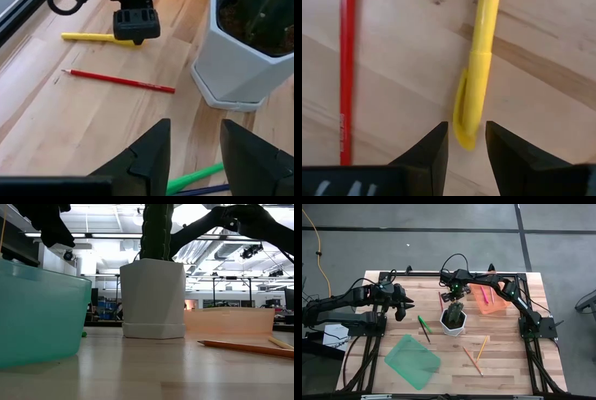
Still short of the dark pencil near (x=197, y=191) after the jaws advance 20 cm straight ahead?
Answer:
No.
